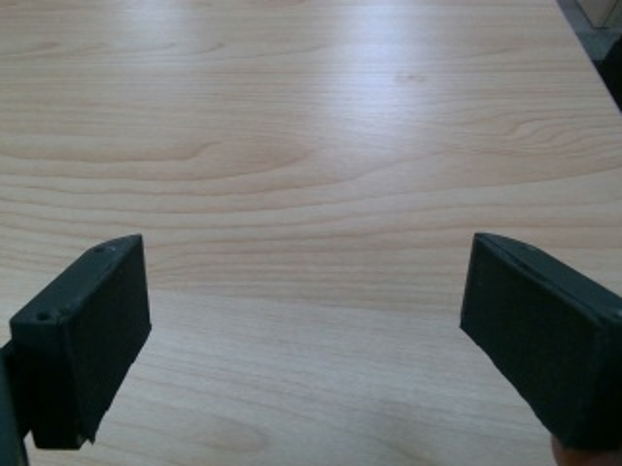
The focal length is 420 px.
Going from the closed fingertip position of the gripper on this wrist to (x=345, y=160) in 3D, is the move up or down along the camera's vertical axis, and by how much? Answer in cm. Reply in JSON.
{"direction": "up", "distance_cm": 4.1}

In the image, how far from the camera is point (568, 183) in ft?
0.628

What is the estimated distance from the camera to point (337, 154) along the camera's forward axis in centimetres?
20.3

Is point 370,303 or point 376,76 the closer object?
point 370,303

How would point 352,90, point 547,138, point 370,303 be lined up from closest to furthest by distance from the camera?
1. point 370,303
2. point 547,138
3. point 352,90

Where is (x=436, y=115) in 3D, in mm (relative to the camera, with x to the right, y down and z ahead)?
(63, -60, 221)

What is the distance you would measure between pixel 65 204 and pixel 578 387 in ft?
0.640

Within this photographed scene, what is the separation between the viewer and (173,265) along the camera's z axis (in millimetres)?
164

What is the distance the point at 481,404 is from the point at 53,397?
12.0 cm

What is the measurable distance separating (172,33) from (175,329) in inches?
8.63

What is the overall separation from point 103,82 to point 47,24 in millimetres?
105

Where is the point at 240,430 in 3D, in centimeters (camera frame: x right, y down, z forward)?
(-2.2, 6.1, 12.8)

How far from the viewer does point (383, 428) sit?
0.129m

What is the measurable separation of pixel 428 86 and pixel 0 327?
23.1 cm

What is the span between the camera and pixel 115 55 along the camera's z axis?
0.262 m

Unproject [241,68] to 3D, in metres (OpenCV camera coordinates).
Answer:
(-0.042, -0.098, 0.249)

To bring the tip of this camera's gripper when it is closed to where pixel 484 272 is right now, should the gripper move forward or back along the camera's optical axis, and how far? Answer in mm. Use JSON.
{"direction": "back", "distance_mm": 23}

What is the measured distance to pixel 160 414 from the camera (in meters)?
0.130

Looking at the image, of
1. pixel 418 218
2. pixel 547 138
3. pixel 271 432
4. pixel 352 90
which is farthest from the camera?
pixel 352 90

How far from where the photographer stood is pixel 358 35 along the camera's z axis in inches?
10.64

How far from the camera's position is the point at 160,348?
0.143 m

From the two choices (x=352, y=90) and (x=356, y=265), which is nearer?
(x=356, y=265)

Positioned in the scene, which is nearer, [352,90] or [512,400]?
[512,400]

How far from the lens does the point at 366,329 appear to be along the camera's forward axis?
0.149 m

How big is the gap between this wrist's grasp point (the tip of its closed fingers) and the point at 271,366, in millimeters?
48

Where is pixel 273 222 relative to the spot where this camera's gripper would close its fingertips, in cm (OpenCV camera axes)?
(-1.4, -1.1, 6.5)
